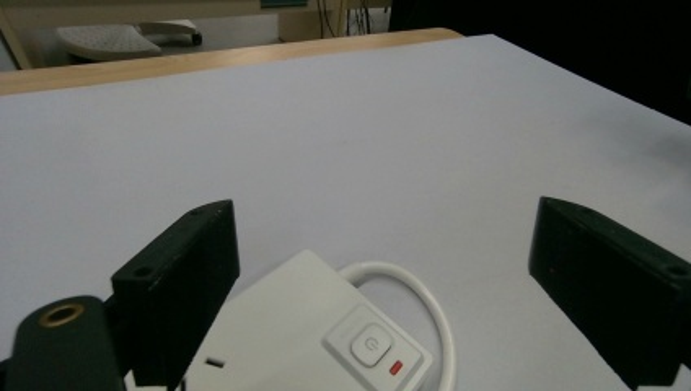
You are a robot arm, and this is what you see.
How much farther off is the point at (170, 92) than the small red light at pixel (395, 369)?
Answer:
19.4 centimeters
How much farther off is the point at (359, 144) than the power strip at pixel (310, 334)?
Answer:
15.9 centimeters
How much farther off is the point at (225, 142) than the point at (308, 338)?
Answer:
13.9 centimeters
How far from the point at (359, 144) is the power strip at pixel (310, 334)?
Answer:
19.4 centimeters
